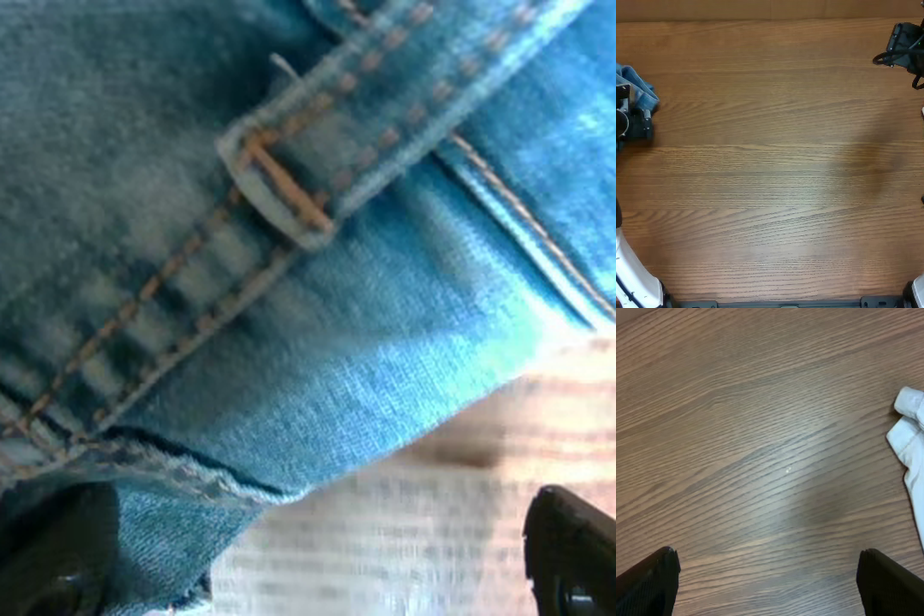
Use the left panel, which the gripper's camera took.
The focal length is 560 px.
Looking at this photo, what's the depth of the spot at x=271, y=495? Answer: About 9.5 centimeters from the camera.
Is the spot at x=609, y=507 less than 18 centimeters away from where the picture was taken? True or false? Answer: True
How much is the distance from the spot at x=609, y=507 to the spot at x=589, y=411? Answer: approx 2.1 centimeters
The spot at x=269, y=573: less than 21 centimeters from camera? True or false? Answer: True
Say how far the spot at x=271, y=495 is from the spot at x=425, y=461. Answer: Roughly 3.0 centimeters.
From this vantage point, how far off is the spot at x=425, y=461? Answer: 10.5 centimeters from the camera.
